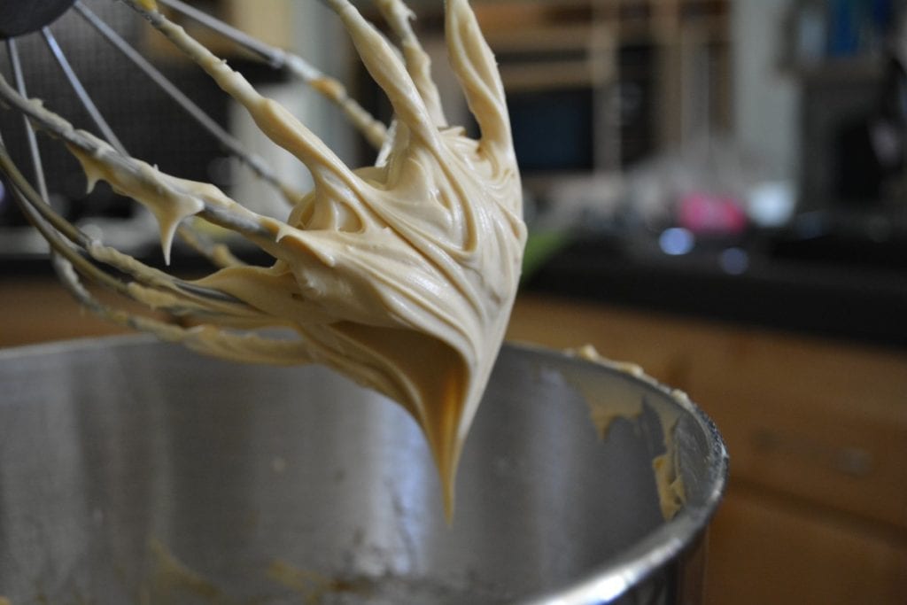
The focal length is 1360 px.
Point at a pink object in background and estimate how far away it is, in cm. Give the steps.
Location: (711, 213)
Edges: (678, 208), (747, 220)
Apparent size = √((747 - 678)² + (220 - 208)²) = 70 px
True size ≈ 9.0 cm
Distance = focal length × true size / apparent size = 1360 × 9.0 / 70 = 174.9 cm
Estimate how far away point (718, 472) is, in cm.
67.9
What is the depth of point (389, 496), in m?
0.902
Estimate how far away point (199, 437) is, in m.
0.895
